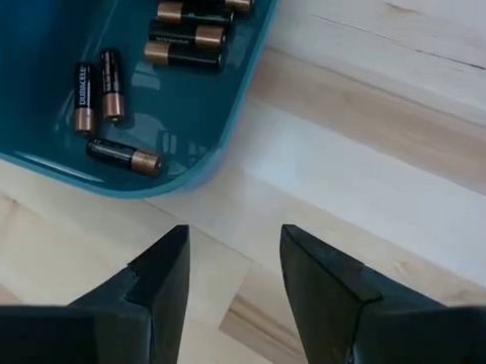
**Question:** How distant is the blue bin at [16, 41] from the gripper fingertips (millimetres)? A rough figure will do.
**Answer:** 174 millimeters

**Question:** Would you say the dark battery at [114, 153] is left or right of the gripper?
**Answer:** left

**Question:** how far should the hand go to the side and up or down to be in front of the copper-topped battery at [110, 57]
Answer in millimetres. A rough figure will do.
**Answer:** 70 millimeters to the left / 60 millimeters up

**Question:** From the tips of the fingers, how far forward along the approach axis is the dark battery at [114, 153] (millimetres)? A rough figure will do.
**Answer:** 98 millimeters

